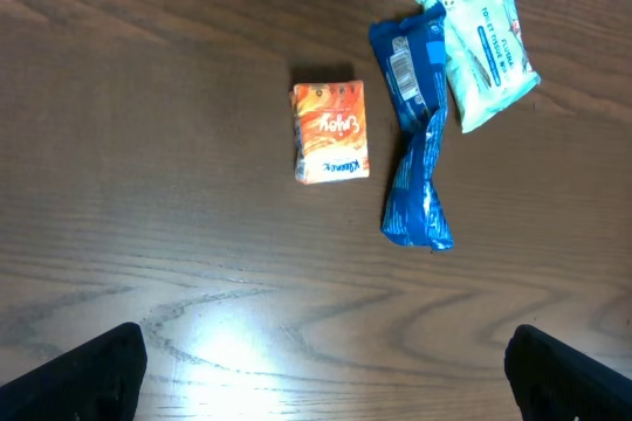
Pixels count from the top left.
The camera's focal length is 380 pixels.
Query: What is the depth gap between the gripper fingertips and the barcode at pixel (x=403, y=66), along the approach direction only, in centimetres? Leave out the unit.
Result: 23.9
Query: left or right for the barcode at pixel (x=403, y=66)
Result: right
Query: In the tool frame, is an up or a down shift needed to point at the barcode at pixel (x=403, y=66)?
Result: up
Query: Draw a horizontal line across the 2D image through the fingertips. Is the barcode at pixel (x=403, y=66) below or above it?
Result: above
